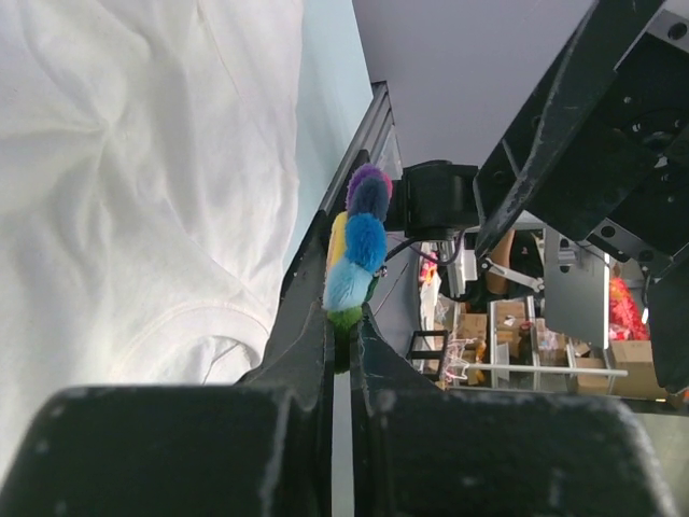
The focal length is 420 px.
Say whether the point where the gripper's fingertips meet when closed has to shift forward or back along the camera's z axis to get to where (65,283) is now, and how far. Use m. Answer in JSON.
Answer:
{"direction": "forward", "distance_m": 0.031}

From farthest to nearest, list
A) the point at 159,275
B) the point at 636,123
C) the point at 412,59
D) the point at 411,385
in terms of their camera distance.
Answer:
the point at 412,59 → the point at 159,275 → the point at 636,123 → the point at 411,385

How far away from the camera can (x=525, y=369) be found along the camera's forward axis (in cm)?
440.6

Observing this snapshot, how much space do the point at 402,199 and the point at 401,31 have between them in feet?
1.134

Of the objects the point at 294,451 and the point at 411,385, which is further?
the point at 411,385

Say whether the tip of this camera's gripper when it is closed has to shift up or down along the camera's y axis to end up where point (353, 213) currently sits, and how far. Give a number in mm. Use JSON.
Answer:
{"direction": "up", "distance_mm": 32}

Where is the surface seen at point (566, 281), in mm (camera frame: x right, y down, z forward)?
(580, 52, 1109)

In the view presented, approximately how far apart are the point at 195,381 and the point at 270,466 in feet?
0.803

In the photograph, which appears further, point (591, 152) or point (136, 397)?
point (591, 152)

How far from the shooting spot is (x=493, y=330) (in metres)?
4.834

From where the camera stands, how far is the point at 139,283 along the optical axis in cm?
21.9

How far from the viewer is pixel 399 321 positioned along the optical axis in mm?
764

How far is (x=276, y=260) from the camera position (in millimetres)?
343

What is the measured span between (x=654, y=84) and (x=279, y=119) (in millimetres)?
271

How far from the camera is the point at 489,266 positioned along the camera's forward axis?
5.056 feet

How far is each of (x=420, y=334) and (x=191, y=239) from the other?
0.679 m

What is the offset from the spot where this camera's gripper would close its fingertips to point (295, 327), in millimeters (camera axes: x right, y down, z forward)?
(-46, 42, 234)

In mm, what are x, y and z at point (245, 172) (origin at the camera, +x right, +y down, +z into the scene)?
(-76, -66, 313)

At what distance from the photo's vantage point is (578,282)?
1.086m

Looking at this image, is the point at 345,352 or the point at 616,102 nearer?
the point at 345,352

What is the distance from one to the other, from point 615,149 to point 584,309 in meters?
1.043

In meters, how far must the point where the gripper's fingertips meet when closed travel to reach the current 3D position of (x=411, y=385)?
0.072

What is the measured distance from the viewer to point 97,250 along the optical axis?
19.6cm

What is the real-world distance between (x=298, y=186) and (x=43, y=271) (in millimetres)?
258

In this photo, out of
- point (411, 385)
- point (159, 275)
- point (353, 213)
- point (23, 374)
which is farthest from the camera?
point (159, 275)

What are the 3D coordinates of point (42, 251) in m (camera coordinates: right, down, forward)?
(-0.126, -0.004, 0.172)

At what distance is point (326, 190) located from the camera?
47.3 centimetres
